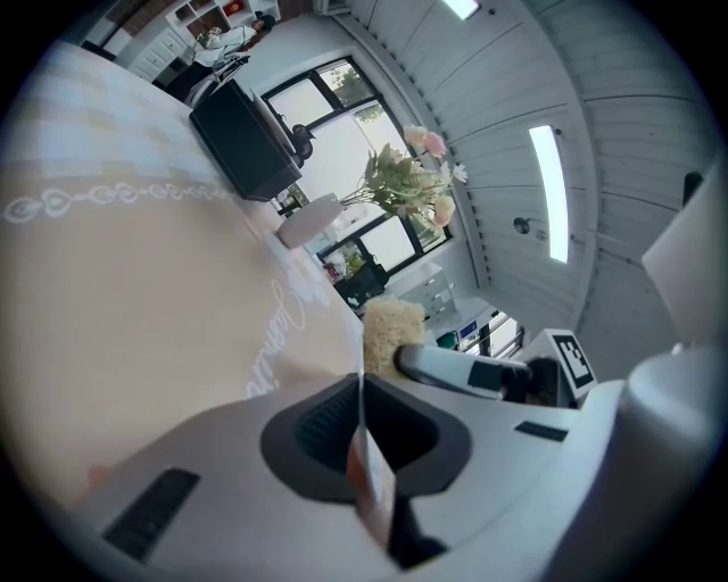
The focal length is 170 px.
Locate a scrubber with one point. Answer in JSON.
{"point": [394, 324]}
